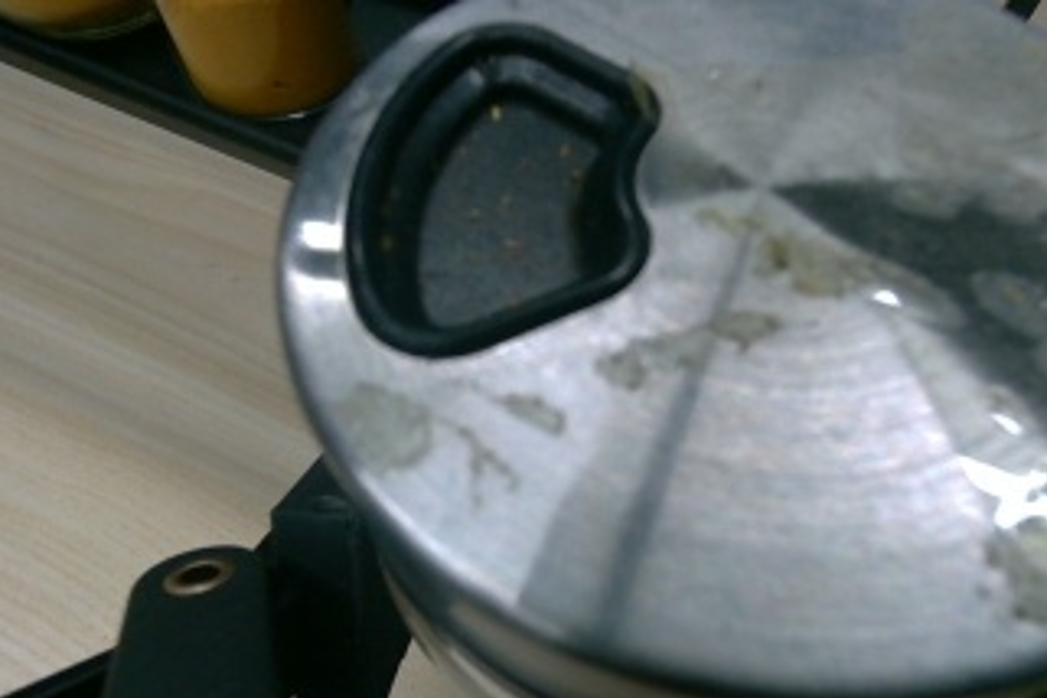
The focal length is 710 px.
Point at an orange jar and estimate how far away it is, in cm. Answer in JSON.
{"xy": [269, 50], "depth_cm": 22.2}
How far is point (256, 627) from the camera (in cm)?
7.1
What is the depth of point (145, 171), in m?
0.277
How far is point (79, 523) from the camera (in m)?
0.201
